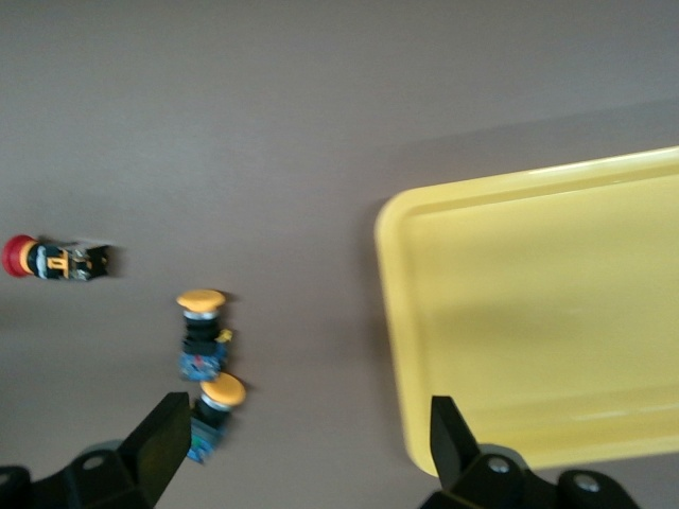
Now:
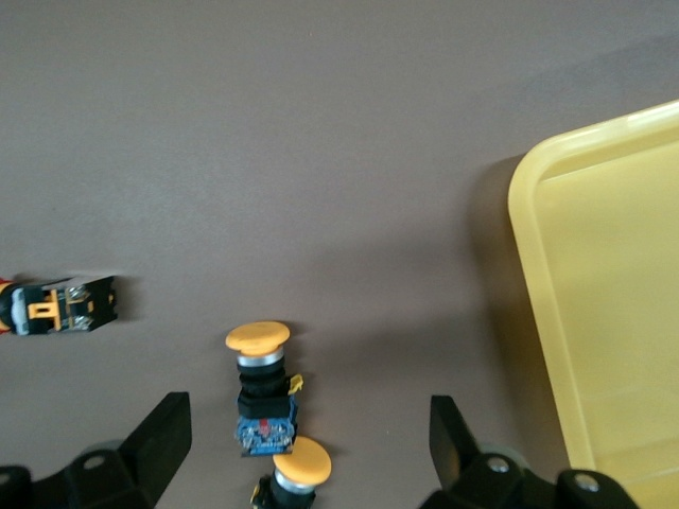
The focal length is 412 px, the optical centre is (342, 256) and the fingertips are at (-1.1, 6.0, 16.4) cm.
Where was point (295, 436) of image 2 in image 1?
[220, 371]
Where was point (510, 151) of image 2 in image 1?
[393, 191]
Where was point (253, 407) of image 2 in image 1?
[191, 347]
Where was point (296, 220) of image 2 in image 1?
[237, 221]
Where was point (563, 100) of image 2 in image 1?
[433, 160]
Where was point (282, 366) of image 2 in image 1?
[216, 322]
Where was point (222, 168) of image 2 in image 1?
[189, 179]
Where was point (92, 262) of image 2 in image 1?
[94, 233]
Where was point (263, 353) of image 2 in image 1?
[202, 311]
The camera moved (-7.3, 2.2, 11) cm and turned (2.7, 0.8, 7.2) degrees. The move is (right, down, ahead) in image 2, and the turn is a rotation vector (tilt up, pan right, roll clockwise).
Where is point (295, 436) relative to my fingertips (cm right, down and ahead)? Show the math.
Same point in image 1: (220, 371)
Lens distortion: small
With the camera's turn undone = (220, 371) rotated by (-2.7, -0.8, -7.2) degrees = (229, 408)
Parallax in x = 229 - 295 = -66 px
Pixels from centre = 229 - 342 = -113 px
Depth = (focal length · move right - pixels from centre · move ahead) / parallax = (412 · (-7.3) - (-113) · 11) / (-66) = (-3007.6 - (-1243)) / (-66) = -1764.6 / (-66) = 26.7 cm
Right of the camera = (x - centre x) · depth / focal length = (295 - 342) · 26.7 / 412 = -3.0 cm
Down from the camera = (y - centre y) · depth / focal length = (436 - 256) · 26.7 / 412 = 11.7 cm
From the fingertips = (right, down, depth) - fingertips = (-3.0, 11.7, 26.7) - (-1.1, 6.0, 16.4) = (-1.9, 5.7, 10.3) cm
Between the fingers? no
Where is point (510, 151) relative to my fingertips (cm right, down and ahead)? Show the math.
Same point in image 1: (393, 191)
Lens distortion: small
With the camera's turn undone = (393, 191) rotated by (-2.7, -0.8, -7.2) degrees = (380, 205)
Parallax in x = 380 - 510 = -130 px
Pixels from centre = 380 - 342 = 38 px
Depth = (focal length · move right - pixels from centre · move ahead) / parallax = (412 · (-7.3) - 38 · 11) / (-130) = (-3007.6 - 418) / (-130) = -3425.6 / (-130) = 26.4 cm
Right of the camera ≈ 10.9 cm
Down from the camera ≈ -6.8 cm
From the fingertips = (right, down, depth) - fingertips = (10.9, -6.8, 26.4) - (-1.1, 6.0, 16.4) = (12.0, -12.8, 10.0) cm
Between the fingers? no
